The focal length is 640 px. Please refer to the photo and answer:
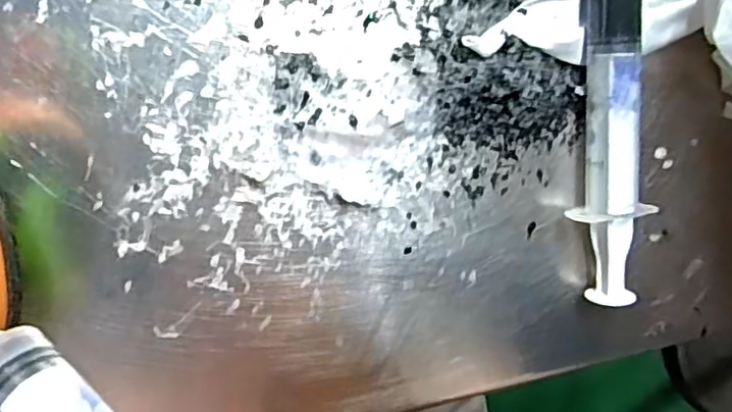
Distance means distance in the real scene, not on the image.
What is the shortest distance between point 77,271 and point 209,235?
5.4 cm

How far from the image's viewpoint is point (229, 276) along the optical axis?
8.30 inches

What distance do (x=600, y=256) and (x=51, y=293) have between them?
0.19 metres

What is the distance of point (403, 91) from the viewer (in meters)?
0.20

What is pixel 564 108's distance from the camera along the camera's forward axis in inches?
8.53

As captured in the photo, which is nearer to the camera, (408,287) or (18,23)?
(18,23)

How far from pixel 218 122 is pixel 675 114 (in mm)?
157

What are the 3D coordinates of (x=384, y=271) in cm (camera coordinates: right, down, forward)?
(0.6, 2.2, 21.9)

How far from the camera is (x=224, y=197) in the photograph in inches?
8.08

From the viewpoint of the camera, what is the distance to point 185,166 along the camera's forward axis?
0.20m

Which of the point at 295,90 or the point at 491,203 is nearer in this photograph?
the point at 295,90

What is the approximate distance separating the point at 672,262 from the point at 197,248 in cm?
16.9

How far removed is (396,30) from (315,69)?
0.100 feet

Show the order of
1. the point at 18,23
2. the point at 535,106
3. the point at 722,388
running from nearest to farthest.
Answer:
the point at 18,23 → the point at 535,106 → the point at 722,388

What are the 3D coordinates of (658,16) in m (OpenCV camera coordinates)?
(0.095, -0.062, 0.206)

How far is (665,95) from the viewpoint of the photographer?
222mm

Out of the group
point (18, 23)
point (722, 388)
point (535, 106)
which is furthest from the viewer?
point (722, 388)

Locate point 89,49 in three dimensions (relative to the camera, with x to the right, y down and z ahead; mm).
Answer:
(-82, -47, 189)

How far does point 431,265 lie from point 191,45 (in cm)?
10.6

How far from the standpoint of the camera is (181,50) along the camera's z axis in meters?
0.19

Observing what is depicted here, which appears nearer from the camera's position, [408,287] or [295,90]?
[295,90]

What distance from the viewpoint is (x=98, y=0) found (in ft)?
0.61

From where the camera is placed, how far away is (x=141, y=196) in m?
0.20
